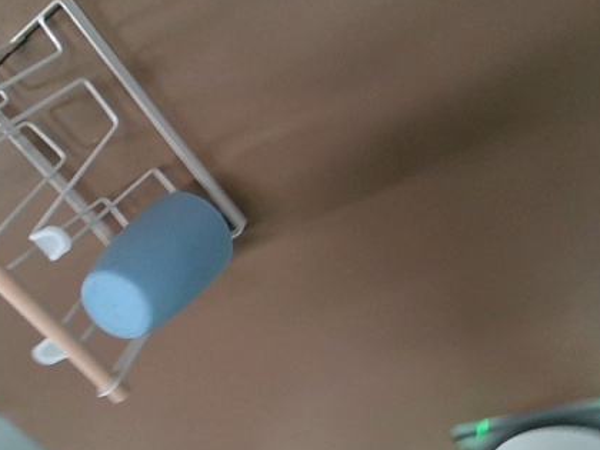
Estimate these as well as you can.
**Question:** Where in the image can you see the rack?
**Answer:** (66, 102)

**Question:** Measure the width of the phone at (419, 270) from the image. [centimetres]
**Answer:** Can't see any phone.

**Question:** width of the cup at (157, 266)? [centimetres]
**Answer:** 7.0

